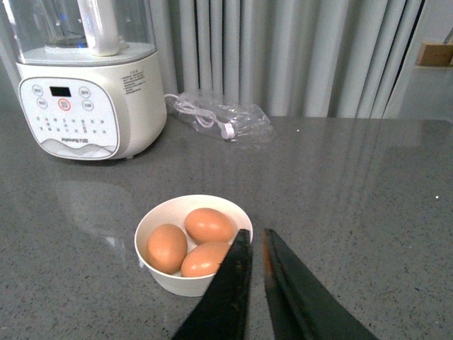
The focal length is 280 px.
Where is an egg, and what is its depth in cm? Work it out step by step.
Position in the image: (167, 241)
Edge pixels: (148, 238), (185, 256)
Span in pixels = sqrt((185 - 148)^2 + (256 - 238)^2) = 41 px
Real span: about 4.2 cm
Distance = focal length * real span / span in pixels = 280 * 4.2 / 41 = 28.7 cm
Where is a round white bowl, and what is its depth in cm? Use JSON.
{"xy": [173, 210], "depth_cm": 32.6}
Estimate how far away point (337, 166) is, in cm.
49.6
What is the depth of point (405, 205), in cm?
40.2
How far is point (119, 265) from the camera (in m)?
0.307
